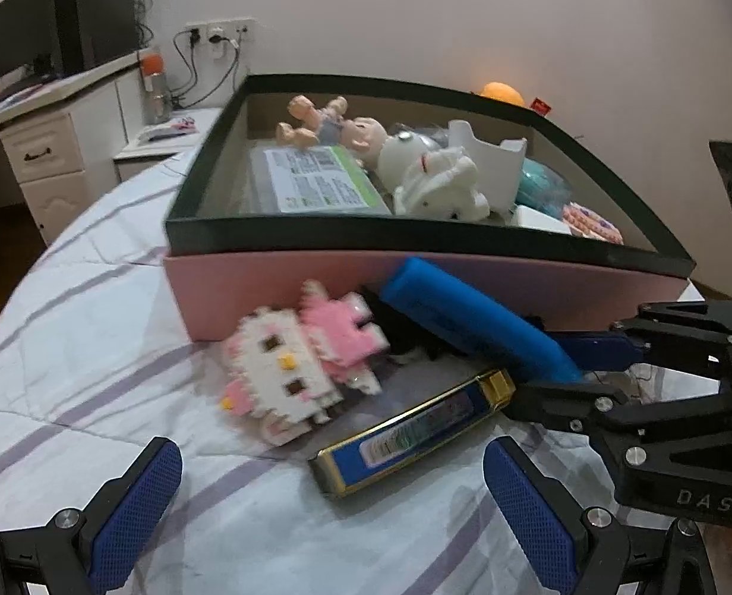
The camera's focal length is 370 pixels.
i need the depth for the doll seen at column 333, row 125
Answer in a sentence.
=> I'd say 21.2 centimetres.
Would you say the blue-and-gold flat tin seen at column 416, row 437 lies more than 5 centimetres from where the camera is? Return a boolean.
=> True
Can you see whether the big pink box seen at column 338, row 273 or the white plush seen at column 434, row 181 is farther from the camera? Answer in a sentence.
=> It would be the white plush.
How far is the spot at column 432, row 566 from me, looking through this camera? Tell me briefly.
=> Somewhere near 9.2 centimetres.
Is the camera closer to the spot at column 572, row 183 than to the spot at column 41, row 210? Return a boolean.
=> True
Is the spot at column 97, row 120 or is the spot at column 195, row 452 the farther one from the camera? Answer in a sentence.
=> The spot at column 97, row 120 lies farther out.
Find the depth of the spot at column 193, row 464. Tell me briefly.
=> Looks like 10.4 centimetres.
